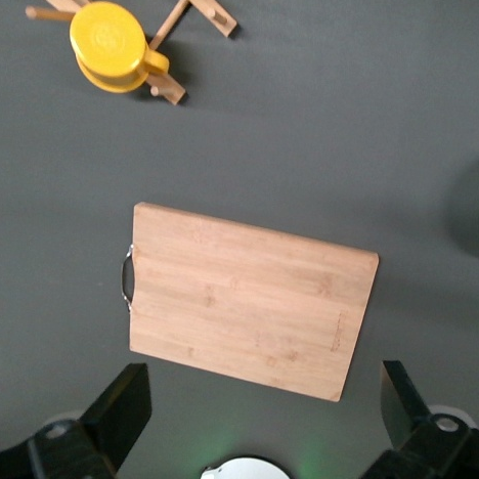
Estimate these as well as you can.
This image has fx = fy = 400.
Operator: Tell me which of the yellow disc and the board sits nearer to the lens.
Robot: The closer one is the yellow disc.
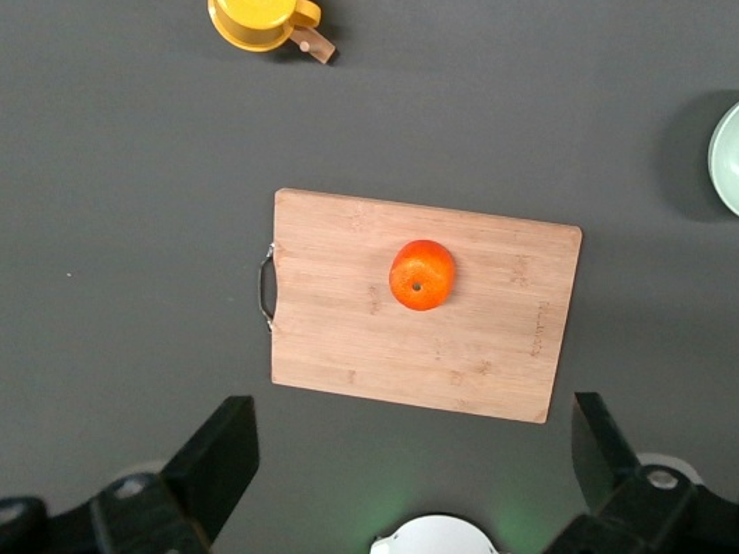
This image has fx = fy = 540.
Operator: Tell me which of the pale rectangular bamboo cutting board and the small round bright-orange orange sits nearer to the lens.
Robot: The closer one is the small round bright-orange orange.
